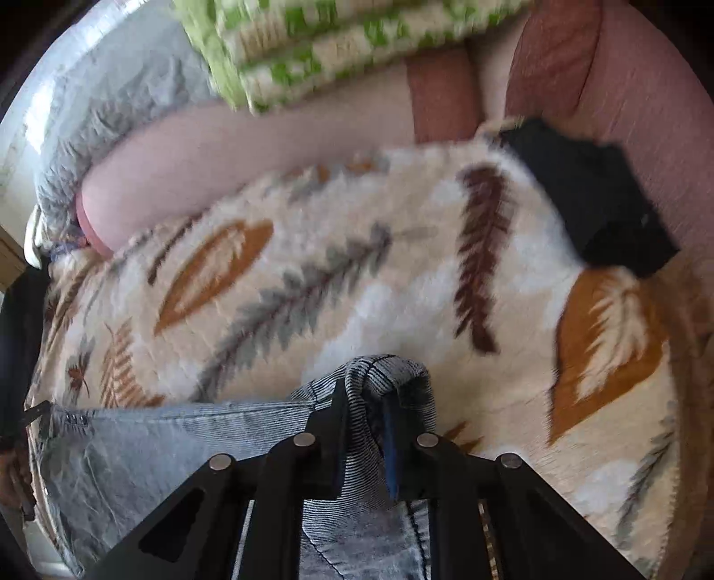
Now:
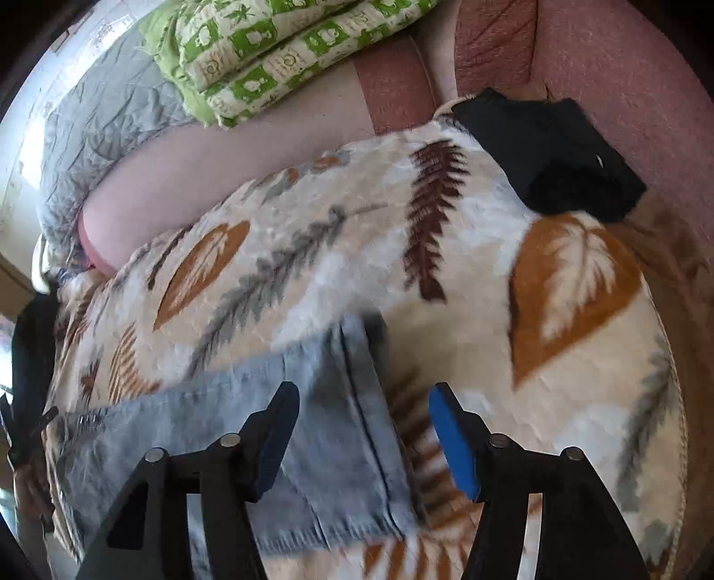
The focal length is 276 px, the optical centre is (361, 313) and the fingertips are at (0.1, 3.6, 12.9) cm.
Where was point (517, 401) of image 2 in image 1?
[550, 455]
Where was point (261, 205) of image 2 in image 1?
[286, 205]
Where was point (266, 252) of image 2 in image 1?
[294, 265]
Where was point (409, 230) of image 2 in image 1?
[461, 267]
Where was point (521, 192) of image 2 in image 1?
[579, 243]
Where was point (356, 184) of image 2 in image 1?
[401, 201]
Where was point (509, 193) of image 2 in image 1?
[557, 237]
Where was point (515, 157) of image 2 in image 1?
[577, 203]
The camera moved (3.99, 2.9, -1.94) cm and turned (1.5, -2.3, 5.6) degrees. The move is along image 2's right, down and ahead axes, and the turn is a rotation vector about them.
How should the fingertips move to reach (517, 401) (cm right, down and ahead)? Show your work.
Same point in image 1: (550, 455)
Lens distortion: too large to triangulate
Estimated depth ≈ 13.7 cm
Right of the camera ≈ 9.2 cm
Down from the camera ≈ 5.2 cm
From the fingertips = (right, down, depth) − fingertips = (9.2, 5.2, 13.7) − (0.1, 3.6, 12.9) = (9.1, 1.6, 0.8) cm
Between the fingers? no
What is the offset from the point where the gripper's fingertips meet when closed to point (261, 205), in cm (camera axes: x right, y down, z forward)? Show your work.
Same point in image 1: (286, 205)
Lens distortion: too large to triangulate
Estimated depth ≈ 29.5 cm
Right of the camera ≈ -11.9 cm
Down from the camera ≈ -12.8 cm
From the fingertips = (right, down, depth) − fingertips = (-11.9, -12.8, 29.5) − (0.1, 3.6, 12.9) = (-12.0, -16.4, 16.6) cm
Between the fingers? no
